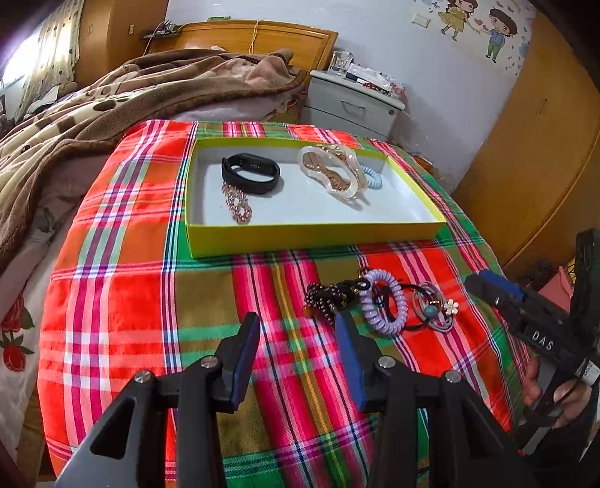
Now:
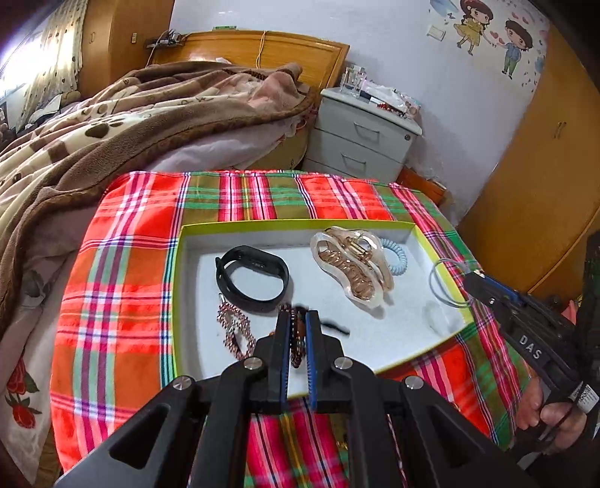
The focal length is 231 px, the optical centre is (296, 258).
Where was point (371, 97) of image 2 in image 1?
[358, 78]
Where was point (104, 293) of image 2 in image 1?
[124, 189]
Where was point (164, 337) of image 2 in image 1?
[174, 211]
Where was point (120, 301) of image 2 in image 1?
[137, 193]
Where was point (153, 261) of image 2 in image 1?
[168, 169]
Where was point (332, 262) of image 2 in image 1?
[315, 169]
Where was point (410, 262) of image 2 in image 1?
[385, 184]
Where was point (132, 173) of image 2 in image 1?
[148, 121]
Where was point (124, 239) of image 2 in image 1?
[144, 156]
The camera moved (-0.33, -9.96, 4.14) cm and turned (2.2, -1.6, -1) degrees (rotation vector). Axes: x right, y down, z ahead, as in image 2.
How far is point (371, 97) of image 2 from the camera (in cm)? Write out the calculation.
Match in image 1: (358, 78)
Lens distortion: too large to triangulate
Depth by eye ≈ 77.8 cm
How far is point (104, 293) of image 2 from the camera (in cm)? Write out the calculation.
Match in image 1: (124, 189)
Lens distortion: too large to triangulate
Depth by eye ≈ 15.2 cm
